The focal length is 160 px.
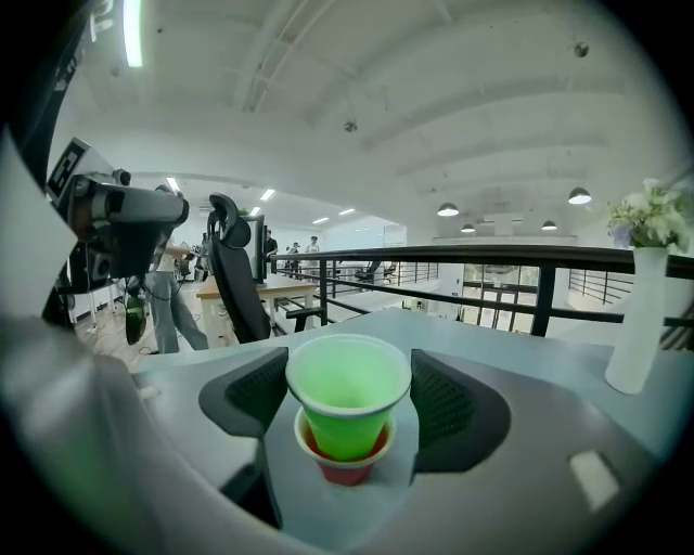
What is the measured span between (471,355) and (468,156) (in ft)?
15.74

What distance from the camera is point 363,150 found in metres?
3.34

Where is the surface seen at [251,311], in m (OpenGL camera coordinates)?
(-0.327, -0.135, -0.497)

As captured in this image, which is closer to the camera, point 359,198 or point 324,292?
point 324,292

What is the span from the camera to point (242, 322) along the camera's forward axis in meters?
0.38

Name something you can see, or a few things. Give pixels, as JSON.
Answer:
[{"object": "black railing", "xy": [434, 261]}, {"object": "red cup", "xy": [345, 465]}, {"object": "green cup", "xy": [347, 396]}, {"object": "vase", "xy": [634, 326]}]

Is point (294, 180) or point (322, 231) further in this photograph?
point (322, 231)

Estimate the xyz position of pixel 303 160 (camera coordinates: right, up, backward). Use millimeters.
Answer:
(-877, 2145, -2770)

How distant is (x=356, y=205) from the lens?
3.94m

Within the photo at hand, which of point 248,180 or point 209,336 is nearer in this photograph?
point 209,336

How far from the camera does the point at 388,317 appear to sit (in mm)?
573

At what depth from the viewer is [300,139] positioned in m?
2.54

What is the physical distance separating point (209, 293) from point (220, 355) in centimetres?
73.5

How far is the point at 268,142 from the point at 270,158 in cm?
29.6

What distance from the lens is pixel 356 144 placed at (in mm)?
3164

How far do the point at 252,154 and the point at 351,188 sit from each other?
89.73 inches

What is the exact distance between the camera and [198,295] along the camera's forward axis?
74.8cm

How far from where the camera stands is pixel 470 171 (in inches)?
134.16
